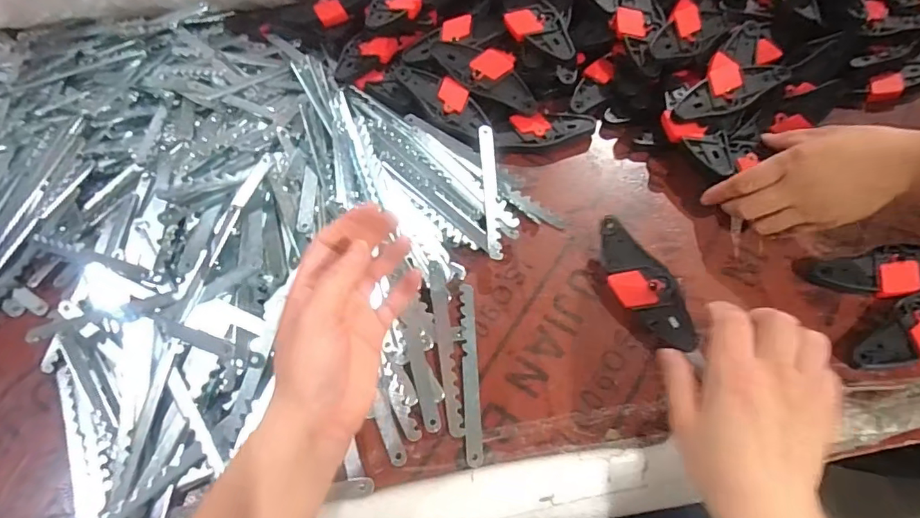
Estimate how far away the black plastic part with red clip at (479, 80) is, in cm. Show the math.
Edge pixels: (431, 53), (533, 95)
Actual size ≈ 11.4 cm
Size in the image = √((533 − 431)² + (95 − 53)²) = 110 px
Focal length ≈ 500 px
Depth = focal length × actual size ÷ size in the image = 500 × 11.4 ÷ 110 = 51.8 cm
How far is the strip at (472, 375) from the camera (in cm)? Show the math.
Edge pixels: (466, 283), (475, 468)
Actual size ≈ 15.1 cm
Size in the image = √((475 − 466)² + (468 − 283)²) = 185 px
Depth = focal length × actual size ÷ size in the image = 500 × 15.1 ÷ 185 = 40.8 cm
